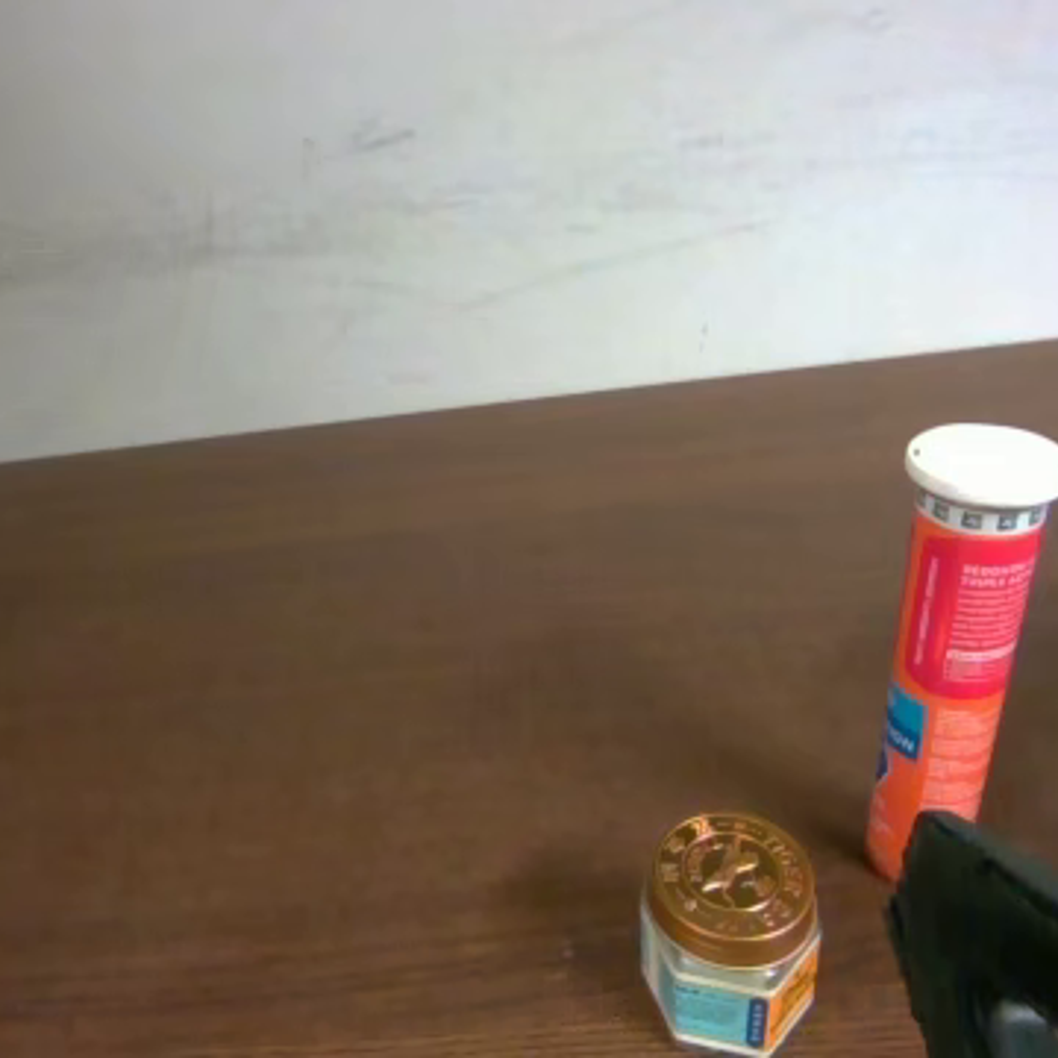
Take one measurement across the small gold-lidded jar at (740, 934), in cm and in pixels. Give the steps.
Physical size: about 4.1 cm
Edge pixels: (642, 934), (818, 934)
Size in the image = 818 - 642 = 176 px
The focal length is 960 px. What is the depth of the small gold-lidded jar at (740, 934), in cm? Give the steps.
Depth = focal length * physical size / size in the image = 960 * 4.1 / 176 = 22.4 cm
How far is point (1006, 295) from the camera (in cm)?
59.8
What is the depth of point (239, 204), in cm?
57.9
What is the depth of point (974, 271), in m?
0.59
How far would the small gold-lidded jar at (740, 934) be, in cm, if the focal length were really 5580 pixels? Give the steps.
Depth = focal length * physical size / size in the image = 5580 * 4.1 / 176 = 130.0 cm
